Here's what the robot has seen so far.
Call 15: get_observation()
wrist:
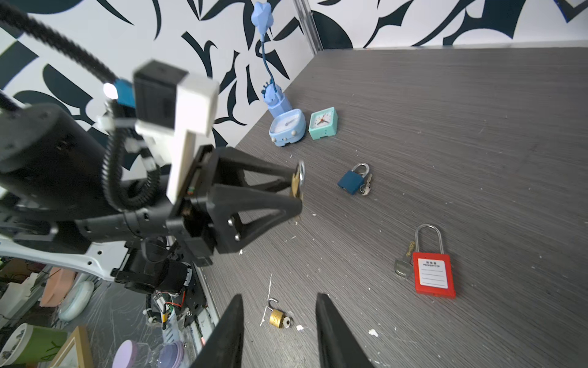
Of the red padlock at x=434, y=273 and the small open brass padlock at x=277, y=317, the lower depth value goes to the red padlock.
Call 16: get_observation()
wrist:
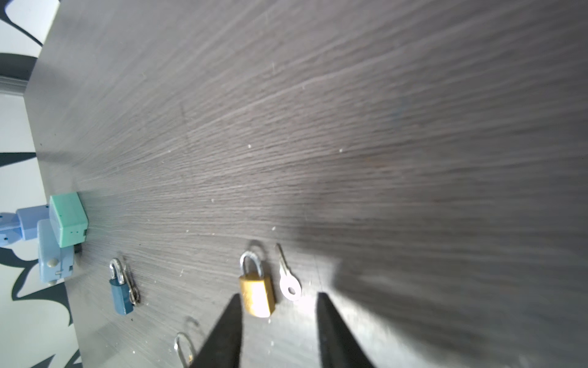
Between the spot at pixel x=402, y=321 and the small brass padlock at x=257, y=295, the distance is 3 in.
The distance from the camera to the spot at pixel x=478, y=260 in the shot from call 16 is 3 in.
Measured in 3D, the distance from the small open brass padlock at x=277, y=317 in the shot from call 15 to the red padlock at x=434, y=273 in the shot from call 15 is 9 in.
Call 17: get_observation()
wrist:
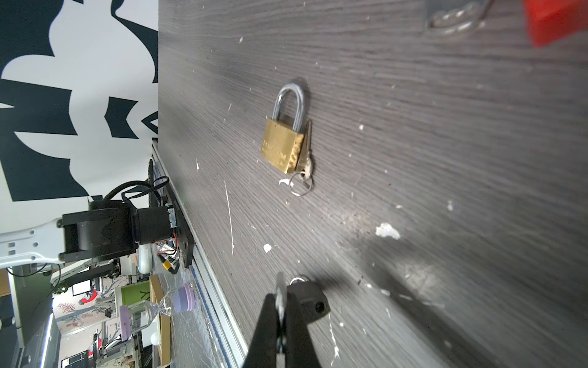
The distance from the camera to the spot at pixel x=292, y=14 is 5 in.
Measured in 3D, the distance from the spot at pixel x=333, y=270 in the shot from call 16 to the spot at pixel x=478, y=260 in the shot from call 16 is 2 in.
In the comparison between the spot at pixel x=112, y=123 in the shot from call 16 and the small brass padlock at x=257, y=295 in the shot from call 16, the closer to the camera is the small brass padlock at x=257, y=295 in the shot from call 16.
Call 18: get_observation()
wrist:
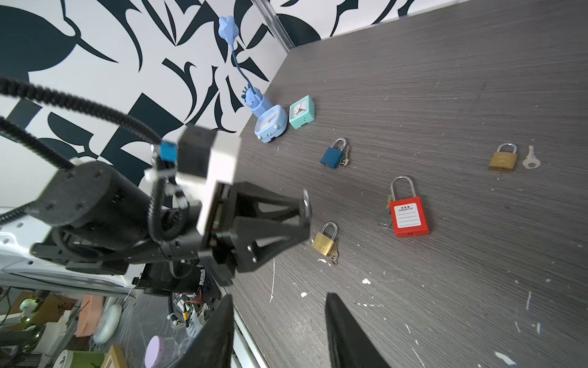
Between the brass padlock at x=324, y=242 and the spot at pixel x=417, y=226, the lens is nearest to the spot at pixel x=417, y=226.
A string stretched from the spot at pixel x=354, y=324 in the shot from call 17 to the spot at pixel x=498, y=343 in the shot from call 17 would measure 2 in.
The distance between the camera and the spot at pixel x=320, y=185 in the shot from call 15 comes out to 17 in.
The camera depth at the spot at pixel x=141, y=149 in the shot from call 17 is 24 in.
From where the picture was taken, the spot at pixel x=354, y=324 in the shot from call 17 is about 5 in away.
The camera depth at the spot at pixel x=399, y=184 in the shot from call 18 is 13 in.
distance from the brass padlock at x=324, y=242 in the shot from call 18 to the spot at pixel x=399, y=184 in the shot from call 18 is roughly 6 in
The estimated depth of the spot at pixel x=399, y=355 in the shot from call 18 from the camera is 9 in.
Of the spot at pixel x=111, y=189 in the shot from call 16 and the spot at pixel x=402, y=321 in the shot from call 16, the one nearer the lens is the spot at pixel x=402, y=321 in the shot from call 16.
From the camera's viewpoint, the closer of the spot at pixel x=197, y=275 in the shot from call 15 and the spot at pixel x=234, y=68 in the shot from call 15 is the spot at pixel x=197, y=275 in the shot from call 15.
